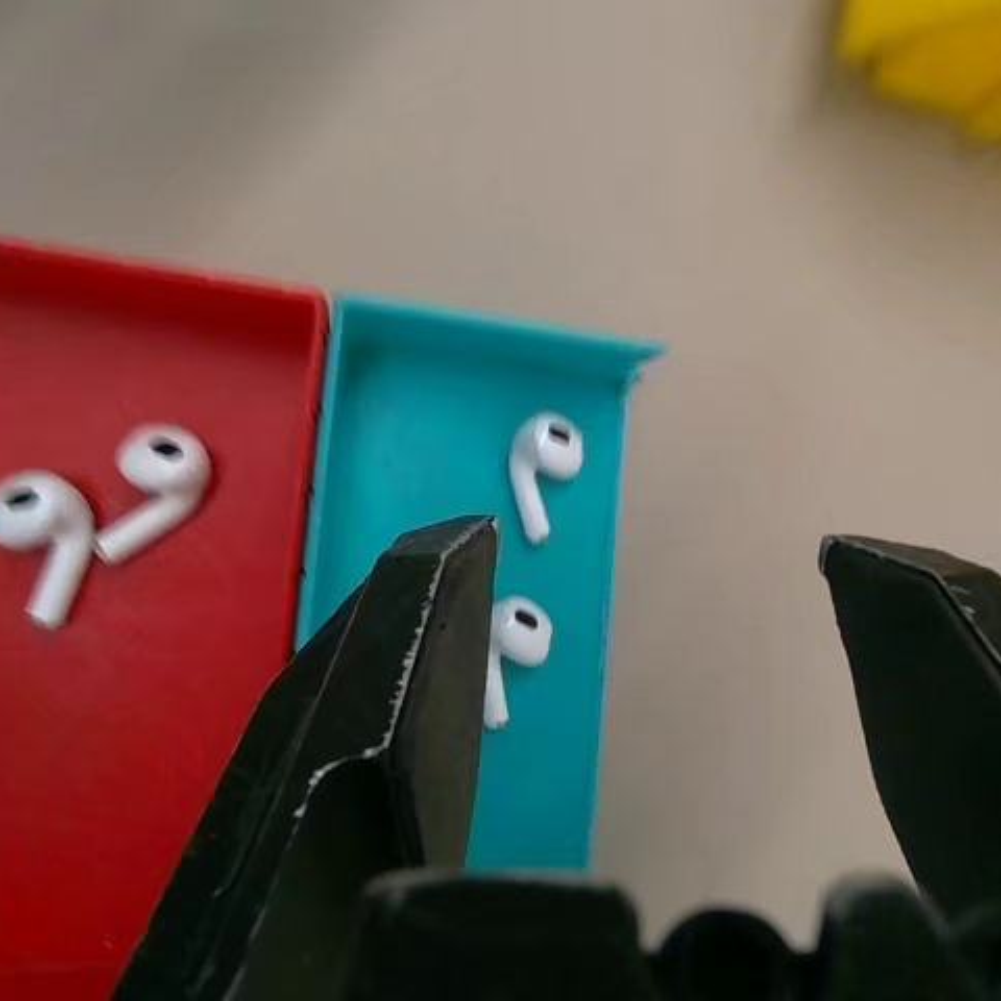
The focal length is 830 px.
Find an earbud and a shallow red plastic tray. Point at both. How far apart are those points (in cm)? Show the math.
Earbud: pixel (34, 509), depth ~ 15.7 cm
Shallow red plastic tray: pixel (94, 730), depth ~ 16.6 cm
Gap in the image plane ~ 4.5 cm
Depth gap = 16.6 - 15.7 = 0.9 cm
Straight-line distance = sqrt(gap in the image plane**2 + depth gap**2) = sqrt(4.5**2 + 0.9**2) = 4.6 cm
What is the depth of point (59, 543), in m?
0.163
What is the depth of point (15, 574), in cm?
16.4
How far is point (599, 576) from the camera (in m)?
0.200
